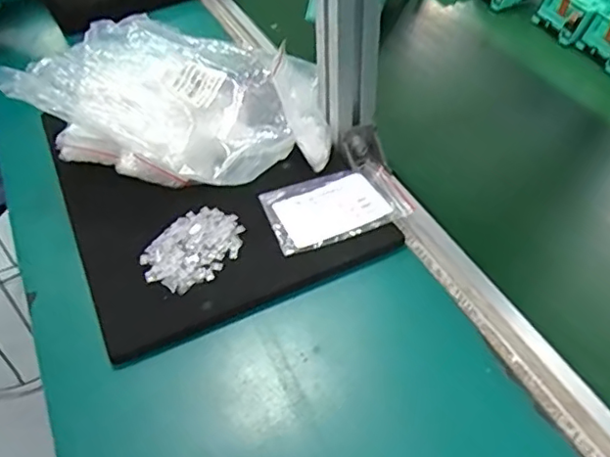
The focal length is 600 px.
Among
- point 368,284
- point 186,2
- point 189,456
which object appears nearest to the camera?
point 189,456

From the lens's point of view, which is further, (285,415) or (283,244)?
(283,244)

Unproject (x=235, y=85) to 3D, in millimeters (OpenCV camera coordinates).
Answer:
(-66, -137, 570)

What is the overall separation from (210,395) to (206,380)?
0.012 meters

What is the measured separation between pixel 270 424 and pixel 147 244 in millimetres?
192

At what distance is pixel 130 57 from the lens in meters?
0.612

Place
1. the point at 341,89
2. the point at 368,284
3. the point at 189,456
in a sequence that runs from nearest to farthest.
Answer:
the point at 189,456
the point at 368,284
the point at 341,89

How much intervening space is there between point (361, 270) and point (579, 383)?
17.5 cm

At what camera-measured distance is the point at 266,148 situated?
52.0 centimetres

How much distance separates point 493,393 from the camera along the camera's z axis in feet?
1.327

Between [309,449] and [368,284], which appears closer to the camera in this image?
[309,449]

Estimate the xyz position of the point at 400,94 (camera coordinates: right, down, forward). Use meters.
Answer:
(0.137, -0.192, 0.853)

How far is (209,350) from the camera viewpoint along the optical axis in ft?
1.421

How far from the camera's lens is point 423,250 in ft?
1.631

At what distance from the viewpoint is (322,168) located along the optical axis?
554mm

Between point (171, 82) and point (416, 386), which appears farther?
point (171, 82)

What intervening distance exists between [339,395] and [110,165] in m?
0.305

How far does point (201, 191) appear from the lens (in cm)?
52.9

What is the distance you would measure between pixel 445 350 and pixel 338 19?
273 mm

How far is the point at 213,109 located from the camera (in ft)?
1.843

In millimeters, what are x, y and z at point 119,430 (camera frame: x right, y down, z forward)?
(-126, 137, 403)

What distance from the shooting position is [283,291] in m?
0.466

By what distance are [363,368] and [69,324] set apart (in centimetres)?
22.5
